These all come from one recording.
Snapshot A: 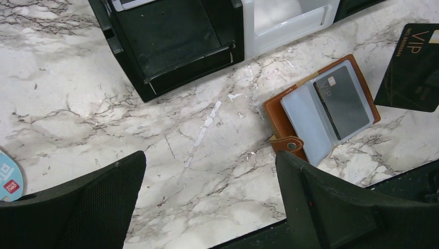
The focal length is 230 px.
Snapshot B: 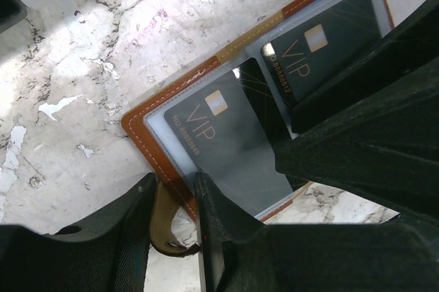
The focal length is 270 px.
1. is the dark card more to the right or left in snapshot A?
Right.
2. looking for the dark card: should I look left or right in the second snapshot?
Right.
